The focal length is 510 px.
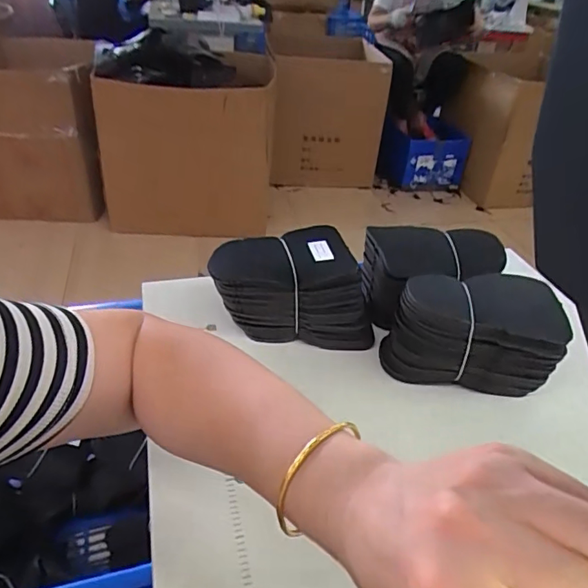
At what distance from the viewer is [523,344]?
46.5cm

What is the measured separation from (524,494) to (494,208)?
280.2cm

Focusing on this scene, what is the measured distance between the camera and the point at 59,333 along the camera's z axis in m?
0.29

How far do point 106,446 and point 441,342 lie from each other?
0.66 m

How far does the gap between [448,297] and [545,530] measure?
34.3cm

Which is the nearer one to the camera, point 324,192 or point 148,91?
point 148,91

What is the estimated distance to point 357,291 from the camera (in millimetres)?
522

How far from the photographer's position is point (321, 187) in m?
2.69

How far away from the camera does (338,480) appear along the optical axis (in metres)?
0.22

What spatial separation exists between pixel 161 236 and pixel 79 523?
4.802 feet

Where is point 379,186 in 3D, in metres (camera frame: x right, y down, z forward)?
(0.478, -0.601, 2.839)

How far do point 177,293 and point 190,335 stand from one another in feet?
0.97

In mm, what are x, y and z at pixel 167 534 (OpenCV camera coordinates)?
(-93, 177, 375)

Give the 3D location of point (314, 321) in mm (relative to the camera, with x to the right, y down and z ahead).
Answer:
(21, 28, 534)

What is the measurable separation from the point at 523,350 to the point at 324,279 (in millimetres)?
197

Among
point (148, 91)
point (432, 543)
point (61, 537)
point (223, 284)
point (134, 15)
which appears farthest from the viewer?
point (134, 15)

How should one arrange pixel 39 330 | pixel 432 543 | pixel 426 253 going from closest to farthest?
pixel 432 543 < pixel 39 330 < pixel 426 253

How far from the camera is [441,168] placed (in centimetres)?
271.3

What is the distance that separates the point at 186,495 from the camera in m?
0.39

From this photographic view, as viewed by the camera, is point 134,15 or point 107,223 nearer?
point 107,223

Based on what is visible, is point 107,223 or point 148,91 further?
point 107,223

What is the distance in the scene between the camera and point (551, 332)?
0.46 metres

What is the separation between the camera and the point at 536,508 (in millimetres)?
162
